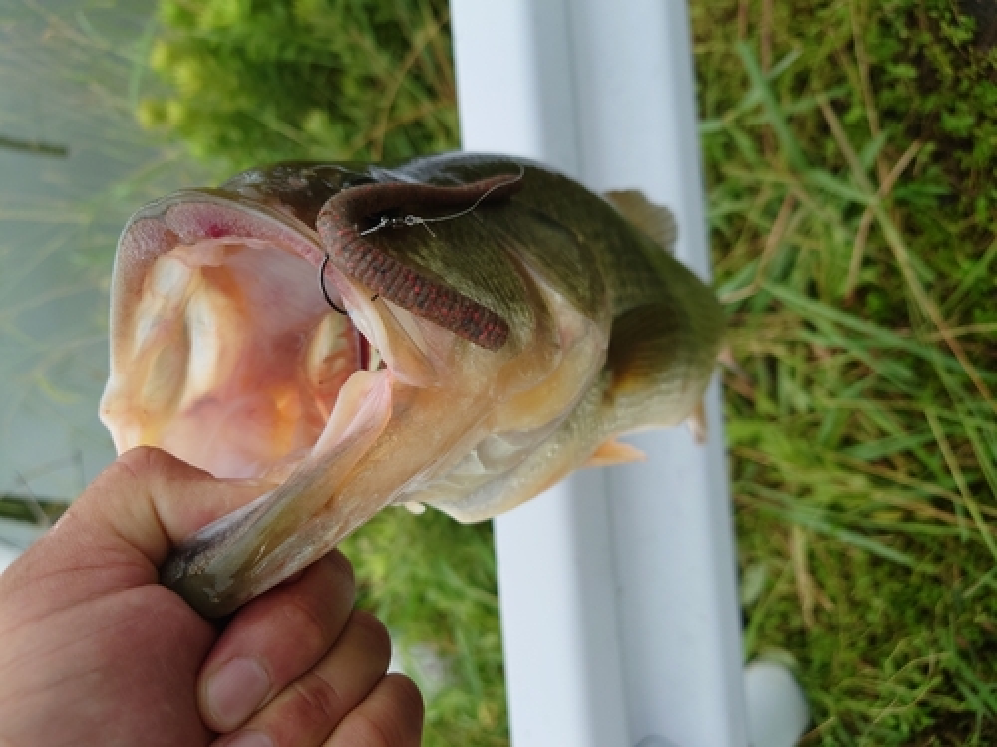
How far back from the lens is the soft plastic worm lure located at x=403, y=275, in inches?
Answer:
Approx. 9.9 inches.
